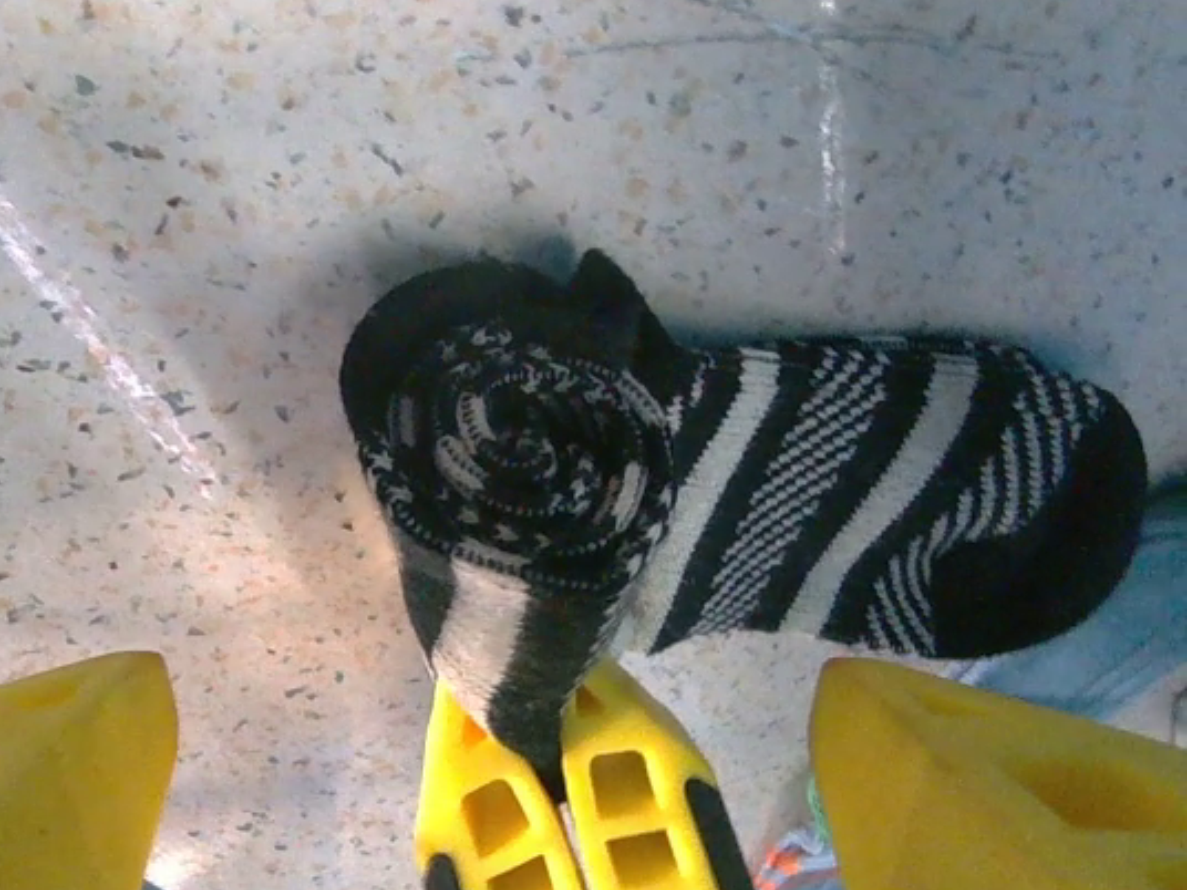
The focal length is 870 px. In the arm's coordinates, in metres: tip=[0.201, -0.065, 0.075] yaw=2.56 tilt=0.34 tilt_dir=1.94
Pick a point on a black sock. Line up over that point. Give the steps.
Black sock: at (583, 477)
Where the gripper would land: (430, 511)
Gap right in the image ~ 0.021 m
Gap up in the image ~ 0.001 m
Image right, in the arm's axes = (cos(yaw), sin(yaw)) = (cos(2.56), sin(2.56)) = (-0.836, 0.549)
Image up, in the arm's axes = (-sin(yaw), cos(yaw)) = (-0.549, -0.836)
Move = gap right * image right + gap up * image up = 0.021 * (-0.836, 0.549) + 0.001 * (-0.549, -0.836) = (-0.018, 0.011) m
New position = tip + move = (0.201, -0.065) + (-0.018, 0.011) = (0.183, -0.054) m
Length of the move = sqrt((-0.018)**2 + 0.011**2) = 0.021 m
Lined up to begin with (within 0.02 m)? 0.021 >= 0.02, so no
